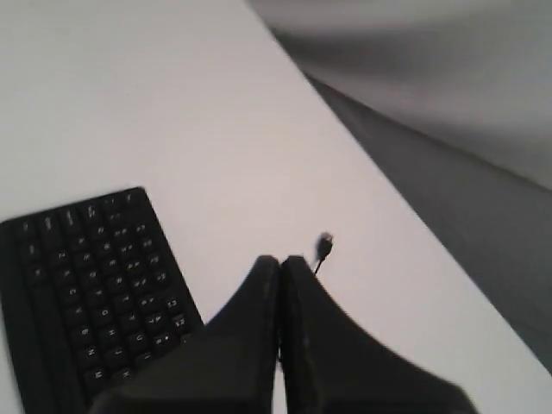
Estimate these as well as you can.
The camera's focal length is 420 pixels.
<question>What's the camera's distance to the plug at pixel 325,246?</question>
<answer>515 mm</answer>
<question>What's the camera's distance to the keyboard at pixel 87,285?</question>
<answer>387 mm</answer>
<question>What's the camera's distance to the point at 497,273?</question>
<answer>777 mm</answer>
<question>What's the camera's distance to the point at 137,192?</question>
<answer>464 mm</answer>
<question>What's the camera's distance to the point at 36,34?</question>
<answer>588 mm</answer>
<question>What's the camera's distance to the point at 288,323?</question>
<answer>91 mm</answer>
